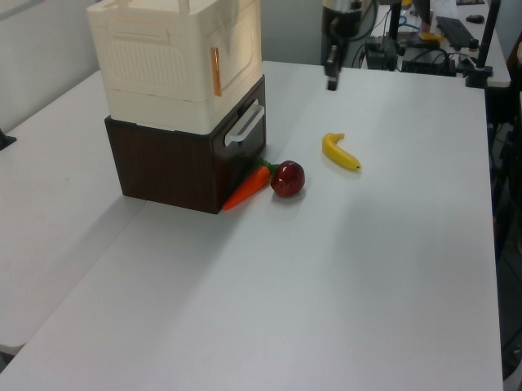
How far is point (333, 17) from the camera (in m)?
0.960
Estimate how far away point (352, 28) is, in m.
0.973
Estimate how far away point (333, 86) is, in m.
1.076
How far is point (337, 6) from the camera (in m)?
0.938
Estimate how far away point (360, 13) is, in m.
0.969
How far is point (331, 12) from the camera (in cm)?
96.7
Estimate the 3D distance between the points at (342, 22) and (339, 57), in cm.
8.3
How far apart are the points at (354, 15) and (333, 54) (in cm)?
8.2
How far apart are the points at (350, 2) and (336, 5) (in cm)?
2.6
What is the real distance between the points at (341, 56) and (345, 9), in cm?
10.8
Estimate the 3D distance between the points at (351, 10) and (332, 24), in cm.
4.3
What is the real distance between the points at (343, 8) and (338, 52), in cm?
9.3
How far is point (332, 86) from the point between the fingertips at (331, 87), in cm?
1.7
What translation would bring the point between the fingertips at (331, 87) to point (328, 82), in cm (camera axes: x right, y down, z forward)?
-1.0, -0.6, -2.0
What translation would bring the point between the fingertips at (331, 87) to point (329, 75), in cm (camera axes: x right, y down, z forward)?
-0.8, -1.9, -3.2
